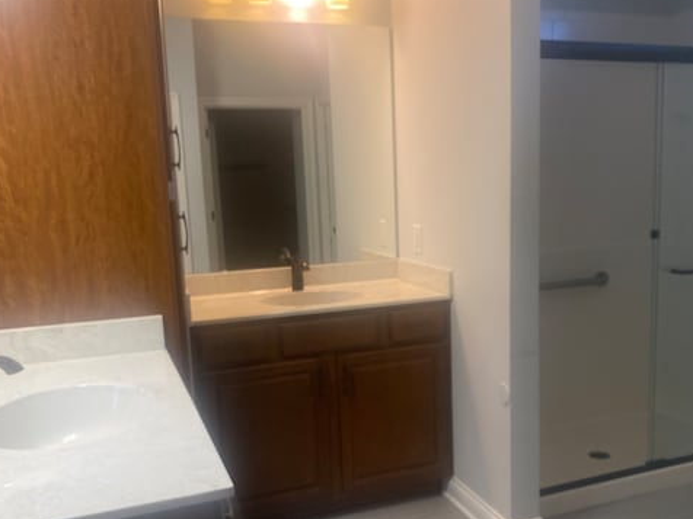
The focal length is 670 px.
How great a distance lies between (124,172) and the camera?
6.43ft

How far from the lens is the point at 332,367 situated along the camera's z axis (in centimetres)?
256

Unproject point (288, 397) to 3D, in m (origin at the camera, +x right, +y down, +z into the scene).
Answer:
(-0.22, 0.52, 2.52)

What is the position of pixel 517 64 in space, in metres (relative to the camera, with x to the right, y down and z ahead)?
(0.55, -0.62, 2.15)

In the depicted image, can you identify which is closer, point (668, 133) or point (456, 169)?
point (456, 169)

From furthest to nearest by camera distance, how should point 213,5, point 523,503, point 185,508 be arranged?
point 213,5, point 523,503, point 185,508

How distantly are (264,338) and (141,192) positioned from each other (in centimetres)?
74

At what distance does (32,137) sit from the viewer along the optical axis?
6.15ft

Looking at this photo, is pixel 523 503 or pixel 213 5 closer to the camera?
pixel 523 503

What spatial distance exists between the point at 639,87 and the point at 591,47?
0.77 meters

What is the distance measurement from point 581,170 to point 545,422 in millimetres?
1259

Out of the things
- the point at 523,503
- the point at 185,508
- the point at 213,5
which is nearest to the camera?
the point at 185,508

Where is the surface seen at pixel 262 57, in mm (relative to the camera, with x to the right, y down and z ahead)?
(-354, -860, 2928)

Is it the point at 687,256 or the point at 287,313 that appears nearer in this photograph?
the point at 287,313

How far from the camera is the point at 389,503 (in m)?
2.70

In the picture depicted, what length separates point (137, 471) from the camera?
1147 millimetres

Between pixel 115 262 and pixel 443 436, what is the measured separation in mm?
1484

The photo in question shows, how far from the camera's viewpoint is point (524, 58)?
215cm

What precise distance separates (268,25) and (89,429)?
6.25 feet

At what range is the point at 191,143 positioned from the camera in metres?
2.83

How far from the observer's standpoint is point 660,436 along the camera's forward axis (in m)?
3.11

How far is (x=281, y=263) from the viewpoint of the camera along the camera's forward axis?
299cm

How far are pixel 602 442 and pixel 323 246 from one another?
5.40 feet
